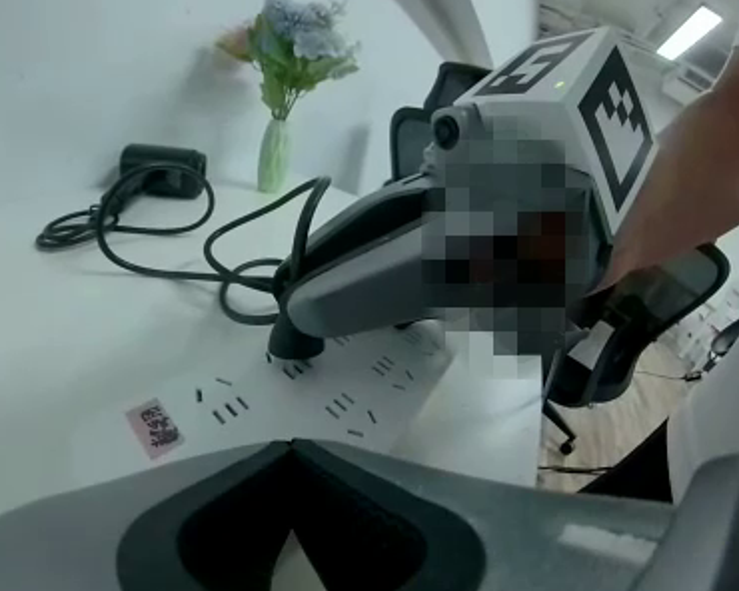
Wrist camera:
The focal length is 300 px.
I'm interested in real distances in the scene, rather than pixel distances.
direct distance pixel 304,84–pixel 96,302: 17.6 inches
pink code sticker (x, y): 150,424
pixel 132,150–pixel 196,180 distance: 4.1 inches
